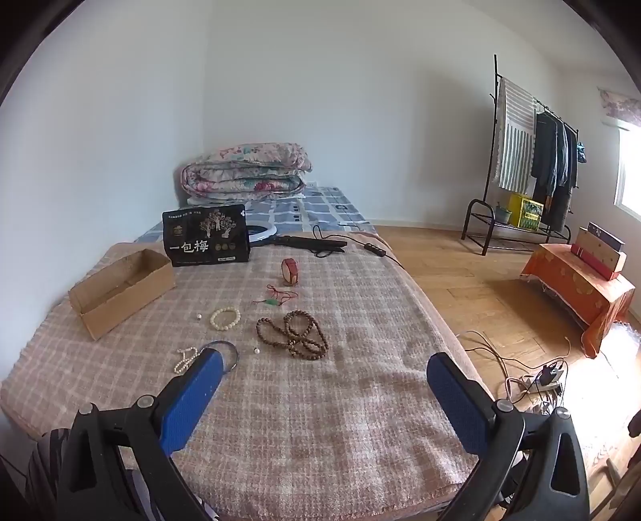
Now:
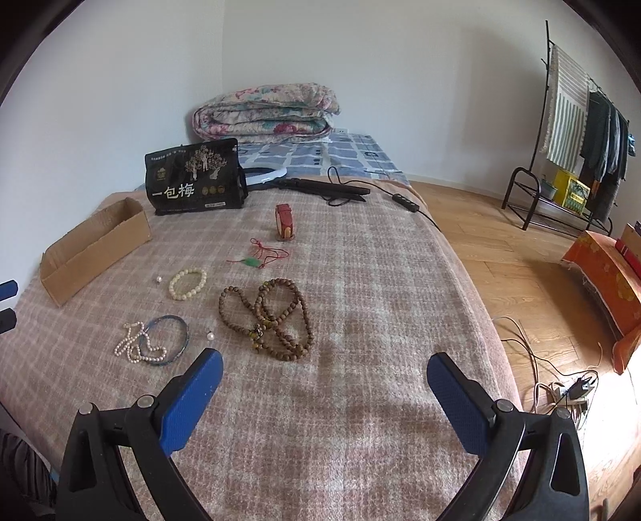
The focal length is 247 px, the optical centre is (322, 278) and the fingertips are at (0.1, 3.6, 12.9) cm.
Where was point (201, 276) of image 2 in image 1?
[235, 313]
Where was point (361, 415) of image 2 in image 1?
[368, 383]
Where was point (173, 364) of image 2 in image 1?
[231, 373]
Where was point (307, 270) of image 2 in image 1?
[313, 304]
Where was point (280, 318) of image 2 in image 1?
[303, 335]
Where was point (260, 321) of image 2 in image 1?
[290, 338]
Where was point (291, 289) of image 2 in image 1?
[307, 316]
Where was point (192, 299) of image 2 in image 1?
[233, 329]
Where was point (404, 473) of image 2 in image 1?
[404, 416]
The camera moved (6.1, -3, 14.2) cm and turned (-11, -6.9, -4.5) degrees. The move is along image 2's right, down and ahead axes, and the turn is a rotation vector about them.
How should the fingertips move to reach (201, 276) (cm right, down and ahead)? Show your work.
In image 1: (235, 313)
Lens distortion: too large to triangulate
Depth ≈ 32.2 cm
Right of the camera ≈ -17.3 cm
Down from the camera ≈ -0.2 cm
Offset = (right, down, depth) - fingertips = (-17.3, -0.2, 32.2) - (0.1, 3.6, 12.9) = (-17.4, -3.8, 19.3) cm
Is that point where the fingertips would close? no
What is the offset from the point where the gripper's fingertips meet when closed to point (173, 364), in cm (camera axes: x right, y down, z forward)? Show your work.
In image 1: (231, 373)
Lens distortion: too large to triangulate
Depth ≈ 21.8 cm
Right of the camera ≈ -16.1 cm
Down from the camera ≈ 9.3 cm
Offset = (right, down, depth) - fingertips = (-16.1, 9.3, 21.8) - (0.1, 3.6, 12.9) = (-16.2, 5.7, 8.9) cm
Is that point where the fingertips would close? no
